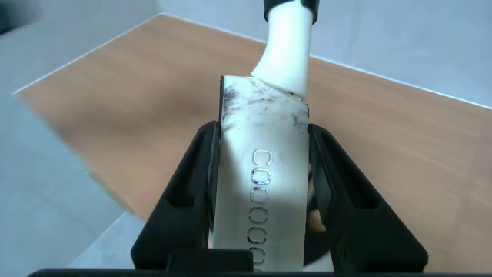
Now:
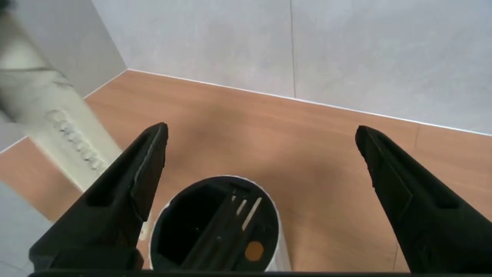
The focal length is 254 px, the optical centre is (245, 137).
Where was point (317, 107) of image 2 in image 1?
[368, 77]
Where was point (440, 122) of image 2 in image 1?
out of view
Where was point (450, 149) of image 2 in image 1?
out of view
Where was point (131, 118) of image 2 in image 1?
[164, 64]
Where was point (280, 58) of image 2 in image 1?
[339, 14]
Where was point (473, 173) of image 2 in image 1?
out of view
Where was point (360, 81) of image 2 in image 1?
[432, 51]
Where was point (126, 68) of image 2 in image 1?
[160, 12]
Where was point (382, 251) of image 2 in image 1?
[431, 240]
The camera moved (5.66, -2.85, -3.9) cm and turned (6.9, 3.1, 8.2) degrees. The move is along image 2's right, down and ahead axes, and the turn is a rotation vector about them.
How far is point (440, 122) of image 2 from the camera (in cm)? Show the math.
Match in image 1: out of view, so can't triangulate
Estimated depth ≈ 54.6 cm
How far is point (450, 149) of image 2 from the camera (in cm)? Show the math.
Match in image 1: out of view, so can't triangulate
Estimated depth ≈ 53.5 cm
